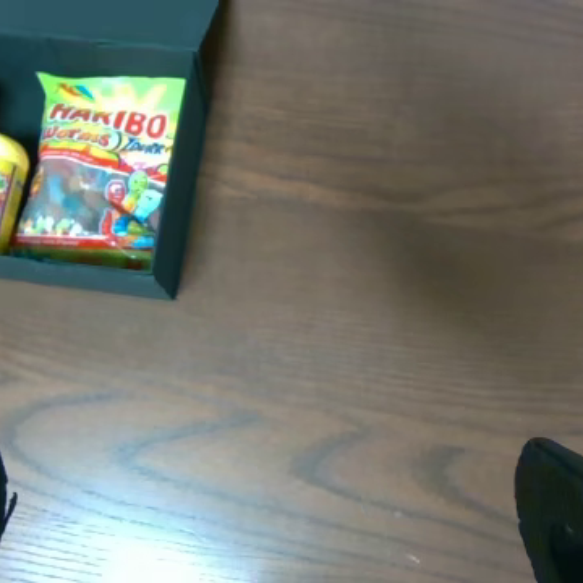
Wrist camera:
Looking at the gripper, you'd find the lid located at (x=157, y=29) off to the left in this shot.
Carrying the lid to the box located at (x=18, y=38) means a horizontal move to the left in the frame.
